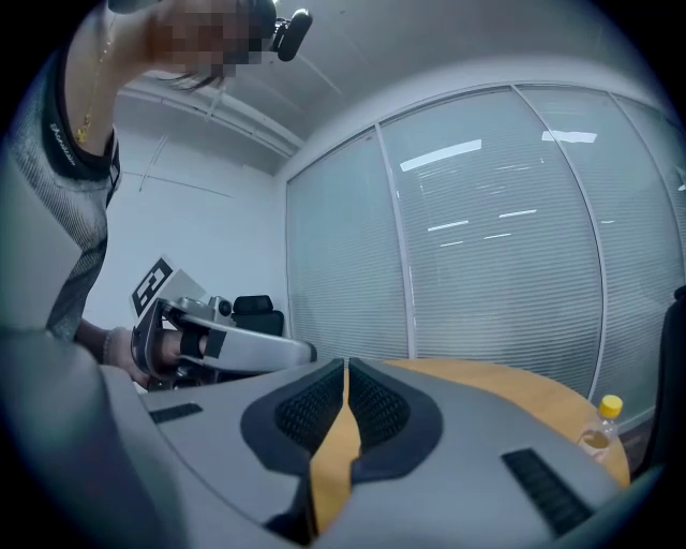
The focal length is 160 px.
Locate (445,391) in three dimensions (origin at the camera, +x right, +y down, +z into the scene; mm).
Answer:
(46, 51, 58)

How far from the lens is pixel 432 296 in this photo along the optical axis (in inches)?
30.87

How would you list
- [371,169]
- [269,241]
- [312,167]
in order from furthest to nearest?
1. [269,241]
2. [312,167]
3. [371,169]

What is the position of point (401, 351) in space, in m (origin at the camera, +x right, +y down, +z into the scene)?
(0.327, 0.413, 0.861)

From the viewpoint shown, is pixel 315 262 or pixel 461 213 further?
pixel 315 262

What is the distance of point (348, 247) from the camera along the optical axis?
1.087 meters

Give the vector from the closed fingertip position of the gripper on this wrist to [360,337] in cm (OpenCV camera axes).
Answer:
(11.1, 32.3, 91.1)

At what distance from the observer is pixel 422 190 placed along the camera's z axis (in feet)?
2.631

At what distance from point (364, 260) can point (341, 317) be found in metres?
0.431

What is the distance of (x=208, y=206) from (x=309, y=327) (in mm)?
1449

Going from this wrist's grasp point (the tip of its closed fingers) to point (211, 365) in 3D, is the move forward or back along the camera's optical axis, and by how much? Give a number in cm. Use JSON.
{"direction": "back", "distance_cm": 2.5}

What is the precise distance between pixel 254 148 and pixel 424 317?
248.3 centimetres

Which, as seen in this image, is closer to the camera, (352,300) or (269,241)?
(352,300)

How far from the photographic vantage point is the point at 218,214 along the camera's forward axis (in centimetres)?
122.5

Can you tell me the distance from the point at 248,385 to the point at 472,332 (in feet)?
3.037

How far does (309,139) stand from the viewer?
4.589ft

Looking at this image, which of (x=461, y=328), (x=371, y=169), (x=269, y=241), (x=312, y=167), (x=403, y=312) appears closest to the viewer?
(x=461, y=328)

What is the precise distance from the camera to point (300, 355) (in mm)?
102

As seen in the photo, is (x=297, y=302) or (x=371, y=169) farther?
(x=297, y=302)

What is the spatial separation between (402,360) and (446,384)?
872 mm

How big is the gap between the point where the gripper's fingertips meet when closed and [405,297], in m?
0.822

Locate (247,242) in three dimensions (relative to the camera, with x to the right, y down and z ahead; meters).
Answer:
(-0.961, -0.362, 1.430)

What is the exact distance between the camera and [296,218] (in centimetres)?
143.0

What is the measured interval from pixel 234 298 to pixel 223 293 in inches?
4.24

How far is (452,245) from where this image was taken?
0.723 metres

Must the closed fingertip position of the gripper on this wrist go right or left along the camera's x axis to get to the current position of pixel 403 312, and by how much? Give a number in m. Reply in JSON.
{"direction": "right", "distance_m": 0.337}

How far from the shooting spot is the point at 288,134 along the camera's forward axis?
1331mm
